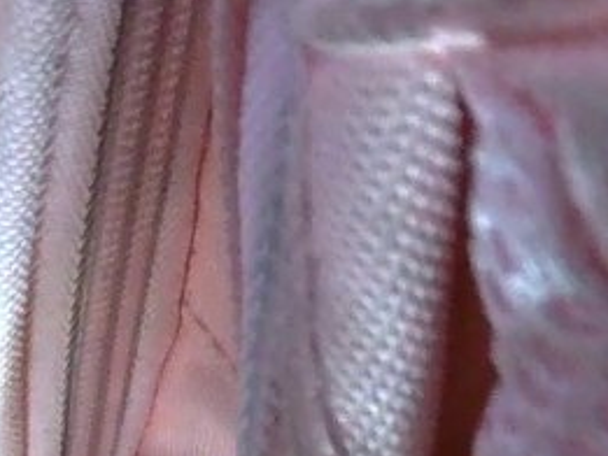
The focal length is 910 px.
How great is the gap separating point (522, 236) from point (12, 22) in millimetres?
53

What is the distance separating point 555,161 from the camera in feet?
0.172

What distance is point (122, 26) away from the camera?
8.1 cm

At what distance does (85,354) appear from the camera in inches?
3.90

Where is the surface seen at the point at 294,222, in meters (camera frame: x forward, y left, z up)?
(0.061, 0.000, 0.000)

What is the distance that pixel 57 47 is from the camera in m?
0.083

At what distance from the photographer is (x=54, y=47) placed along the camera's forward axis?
8.3 centimetres

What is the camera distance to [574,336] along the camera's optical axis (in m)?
0.054

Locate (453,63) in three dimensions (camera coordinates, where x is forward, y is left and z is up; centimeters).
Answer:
(5.4, -0.9, 1.0)

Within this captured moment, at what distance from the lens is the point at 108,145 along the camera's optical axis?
0.286ft

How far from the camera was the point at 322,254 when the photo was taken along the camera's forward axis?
0.060 meters

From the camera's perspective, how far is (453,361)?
5.9 cm

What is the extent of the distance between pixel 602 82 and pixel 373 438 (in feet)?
0.089

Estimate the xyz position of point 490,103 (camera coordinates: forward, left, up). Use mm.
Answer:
(53, -11, 7)

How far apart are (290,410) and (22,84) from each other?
0.138ft
